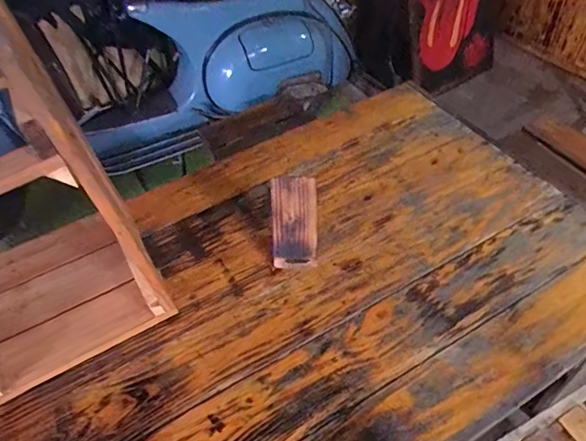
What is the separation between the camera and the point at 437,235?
2.747ft

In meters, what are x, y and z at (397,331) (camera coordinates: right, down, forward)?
(0.161, 0.170, 0.722)

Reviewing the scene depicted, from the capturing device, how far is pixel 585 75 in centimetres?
201.4

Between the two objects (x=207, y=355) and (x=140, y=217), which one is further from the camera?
(x=140, y=217)

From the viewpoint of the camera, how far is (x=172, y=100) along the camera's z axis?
5.712 feet

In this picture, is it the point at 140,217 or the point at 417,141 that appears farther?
the point at 417,141

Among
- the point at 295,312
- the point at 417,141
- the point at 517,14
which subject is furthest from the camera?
the point at 517,14

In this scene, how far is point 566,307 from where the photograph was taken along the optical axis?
714 mm

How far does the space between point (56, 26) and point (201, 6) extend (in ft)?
1.459

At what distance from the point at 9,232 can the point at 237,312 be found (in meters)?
0.898

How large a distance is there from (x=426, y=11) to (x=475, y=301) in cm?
156.2

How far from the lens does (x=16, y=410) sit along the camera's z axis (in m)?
0.652

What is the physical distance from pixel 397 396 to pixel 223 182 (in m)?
0.524

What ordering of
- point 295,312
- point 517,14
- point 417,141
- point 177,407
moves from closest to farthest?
point 177,407 → point 295,312 → point 417,141 → point 517,14

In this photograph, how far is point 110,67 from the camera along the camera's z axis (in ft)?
5.637

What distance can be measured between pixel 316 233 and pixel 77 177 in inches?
15.60

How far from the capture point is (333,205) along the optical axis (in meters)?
0.903

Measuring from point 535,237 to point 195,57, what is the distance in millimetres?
1176

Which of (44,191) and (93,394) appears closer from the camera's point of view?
(93,394)

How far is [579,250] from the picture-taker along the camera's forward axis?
30.97 inches

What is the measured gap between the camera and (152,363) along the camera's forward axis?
700 millimetres

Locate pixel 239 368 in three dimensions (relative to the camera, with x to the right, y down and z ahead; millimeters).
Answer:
(-80, 218, 693)

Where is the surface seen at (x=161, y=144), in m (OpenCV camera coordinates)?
(-0.427, -0.246, 1.522)
